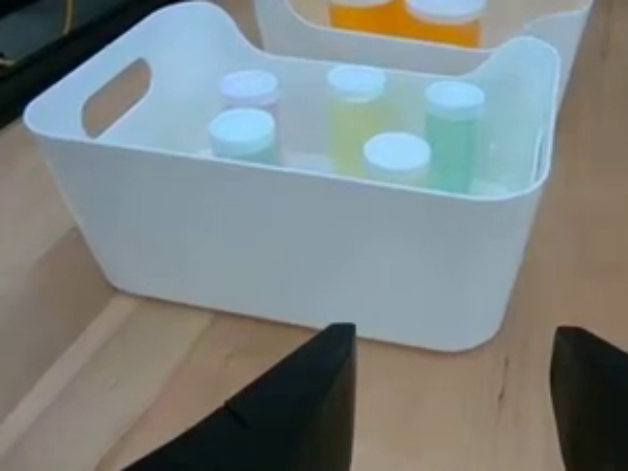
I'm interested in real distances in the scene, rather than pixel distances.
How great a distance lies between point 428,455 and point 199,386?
0.09 meters

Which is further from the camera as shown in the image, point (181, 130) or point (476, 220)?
point (181, 130)

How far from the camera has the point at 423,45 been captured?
0.34 meters

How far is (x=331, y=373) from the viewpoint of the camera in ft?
0.28

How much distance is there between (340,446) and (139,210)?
187mm

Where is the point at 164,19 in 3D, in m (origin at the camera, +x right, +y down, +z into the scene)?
(-0.070, -0.103, 0.334)

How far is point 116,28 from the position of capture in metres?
0.49

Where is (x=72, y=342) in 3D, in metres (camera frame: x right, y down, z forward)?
(-0.094, 0.042, 0.280)

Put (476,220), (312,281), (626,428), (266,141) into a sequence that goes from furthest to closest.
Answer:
(266,141) → (312,281) → (476,220) → (626,428)

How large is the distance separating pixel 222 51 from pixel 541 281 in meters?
0.20

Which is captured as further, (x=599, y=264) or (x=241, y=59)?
(x=241, y=59)

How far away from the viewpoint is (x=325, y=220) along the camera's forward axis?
234 millimetres

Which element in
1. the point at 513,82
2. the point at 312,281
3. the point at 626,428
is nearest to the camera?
the point at 626,428

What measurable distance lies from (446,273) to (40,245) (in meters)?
0.20

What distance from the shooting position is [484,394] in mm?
247

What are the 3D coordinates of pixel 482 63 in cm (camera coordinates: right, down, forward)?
(8.2, -8.3, 32.2)

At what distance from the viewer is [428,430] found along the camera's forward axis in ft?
0.78

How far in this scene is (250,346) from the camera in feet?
0.90

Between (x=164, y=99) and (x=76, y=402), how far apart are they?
0.15 m

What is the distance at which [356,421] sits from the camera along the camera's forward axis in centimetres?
24.2

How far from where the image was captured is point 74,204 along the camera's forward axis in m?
0.27

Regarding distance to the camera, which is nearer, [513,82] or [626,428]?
[626,428]

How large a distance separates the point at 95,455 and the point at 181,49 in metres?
0.20
